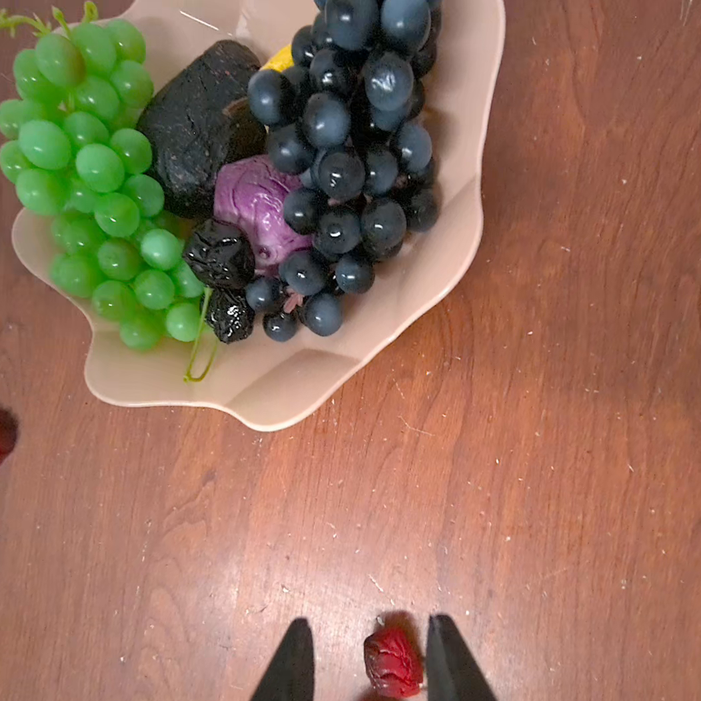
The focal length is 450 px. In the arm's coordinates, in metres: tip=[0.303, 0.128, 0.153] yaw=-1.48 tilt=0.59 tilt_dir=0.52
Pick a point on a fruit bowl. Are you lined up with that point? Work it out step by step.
Fruit bowl: at (270, 381)
Going straight down, the gripper lands at: (441, 507)
Error right in the image ≈ -0.076 m
Error up in the image ≈ 0.061 m
Image right, in the arm's axes = (cos(yaw), sin(yaw)) = (cos(-1.48), sin(-1.48)) = (0.091, -0.996)
Image up, in the arm's axes = (-sin(yaw), cos(yaw)) = (0.996, 0.091)
Move = error right × image right + error up × image up = -0.076 × (0.091, -0.996) + 0.061 × (0.996, 0.091) = (0.054, 0.081) m
Goal = tip + move = (0.303, 0.128) + (0.054, 0.081) = (0.357, 0.209) m
Length of the move = √(0.054² + 0.081²) = 0.097 m
Lined up (within 0.02 m)? 0.097 ≥ 0.02, so no
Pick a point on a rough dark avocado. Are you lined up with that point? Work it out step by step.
Rough dark avocado: at (198, 134)
Going straight down, the gripper lands at: (441, 507)
Error right in the image ≈ -0.110 m
Error up in the image ≈ 0.176 m
Image right, in the arm's axes = (cos(yaw), sin(yaw)) = (cos(-1.48), sin(-1.48)) = (0.091, -0.996)
Image up, in the arm's axes = (-sin(yaw), cos(yaw)) = (0.996, 0.091)
Move = error right × image right + error up × image up = -0.110 × (0.091, -0.996) + 0.176 × (0.996, 0.091) = (0.165, 0.126) m
Goal = tip + move = (0.303, 0.128) + (0.165, 0.126) = (0.468, 0.254) m
Length of the move = √(0.165² + 0.126²) = 0.208 m
Lined up (within 0.02 m)? 0.208 ≥ 0.02, so no
